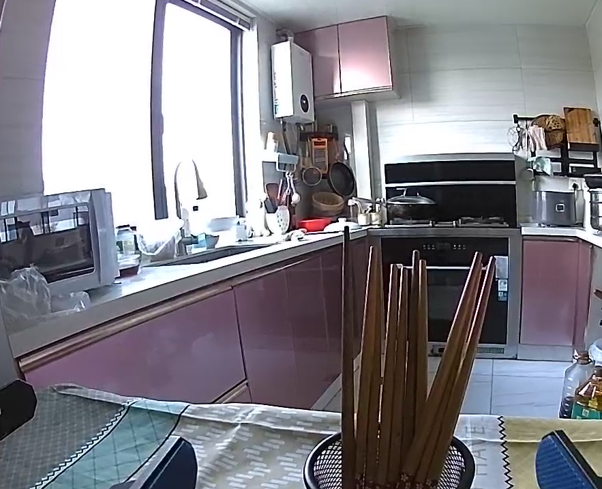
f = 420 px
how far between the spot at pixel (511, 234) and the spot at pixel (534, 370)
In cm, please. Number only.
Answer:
78.6
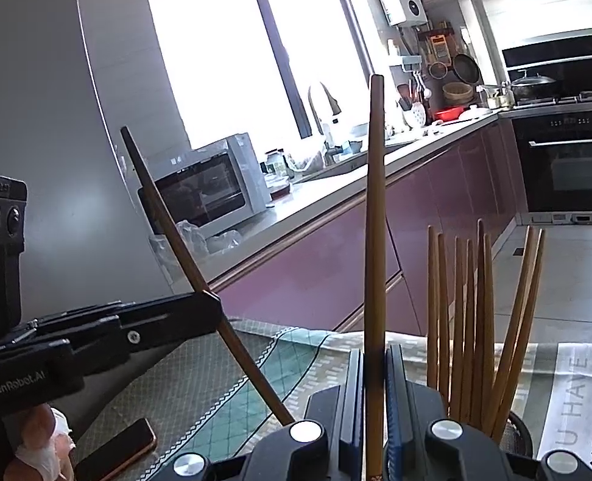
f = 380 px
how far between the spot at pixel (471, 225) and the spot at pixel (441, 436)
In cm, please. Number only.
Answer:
186.3
